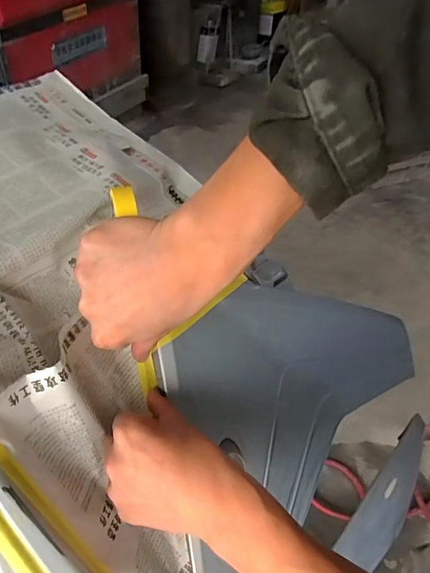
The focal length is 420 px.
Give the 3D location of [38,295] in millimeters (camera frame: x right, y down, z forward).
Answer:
(-157, 9, 357)

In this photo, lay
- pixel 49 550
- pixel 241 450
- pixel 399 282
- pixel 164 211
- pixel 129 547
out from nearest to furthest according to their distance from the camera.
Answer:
pixel 49 550 < pixel 129 547 < pixel 241 450 < pixel 164 211 < pixel 399 282

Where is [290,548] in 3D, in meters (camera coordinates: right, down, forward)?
(0.045, 0.157, 0.235)

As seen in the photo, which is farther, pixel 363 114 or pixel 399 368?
pixel 399 368

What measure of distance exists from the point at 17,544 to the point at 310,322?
39.7 centimetres

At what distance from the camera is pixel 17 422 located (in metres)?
0.260

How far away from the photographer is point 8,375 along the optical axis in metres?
0.279

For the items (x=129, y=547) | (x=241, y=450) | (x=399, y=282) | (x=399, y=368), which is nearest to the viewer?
(x=129, y=547)

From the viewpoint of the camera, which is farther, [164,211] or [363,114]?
[164,211]

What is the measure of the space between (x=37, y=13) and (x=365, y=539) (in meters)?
2.659

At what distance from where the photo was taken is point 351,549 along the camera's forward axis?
0.482m

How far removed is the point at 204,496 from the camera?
26.0 cm

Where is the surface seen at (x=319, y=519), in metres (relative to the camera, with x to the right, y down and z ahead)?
(0.303, 0.684, 1.179)

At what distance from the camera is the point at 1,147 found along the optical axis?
1.437 feet

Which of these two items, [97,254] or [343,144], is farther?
[97,254]

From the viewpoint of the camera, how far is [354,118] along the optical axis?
0.242 metres

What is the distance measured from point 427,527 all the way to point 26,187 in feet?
4.620

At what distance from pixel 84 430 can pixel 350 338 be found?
38.1cm

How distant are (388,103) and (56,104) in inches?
15.99

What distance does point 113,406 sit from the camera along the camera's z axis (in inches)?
13.63

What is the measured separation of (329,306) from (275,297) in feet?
0.313

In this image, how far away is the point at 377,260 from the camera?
1.970 metres

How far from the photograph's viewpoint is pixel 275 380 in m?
0.466
